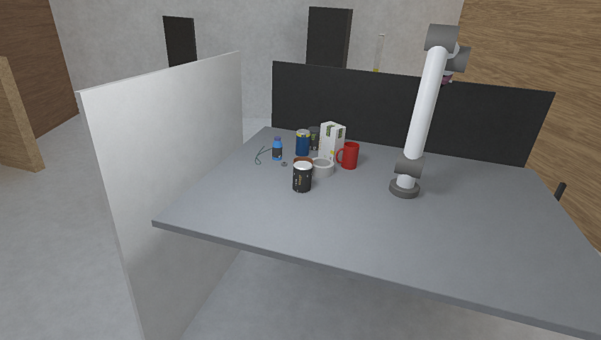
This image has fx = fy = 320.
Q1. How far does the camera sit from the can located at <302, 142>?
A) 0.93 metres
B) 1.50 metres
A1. B

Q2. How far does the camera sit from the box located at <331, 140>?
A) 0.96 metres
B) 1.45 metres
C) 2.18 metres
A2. B

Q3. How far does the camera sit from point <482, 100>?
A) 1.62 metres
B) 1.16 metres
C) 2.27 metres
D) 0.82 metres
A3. A

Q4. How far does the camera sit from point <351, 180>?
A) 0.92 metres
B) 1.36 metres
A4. B

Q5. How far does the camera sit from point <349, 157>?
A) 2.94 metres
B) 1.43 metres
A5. B

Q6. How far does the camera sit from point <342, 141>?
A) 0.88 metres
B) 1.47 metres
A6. B

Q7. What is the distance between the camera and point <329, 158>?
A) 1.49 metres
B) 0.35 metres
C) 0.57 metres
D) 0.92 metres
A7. A

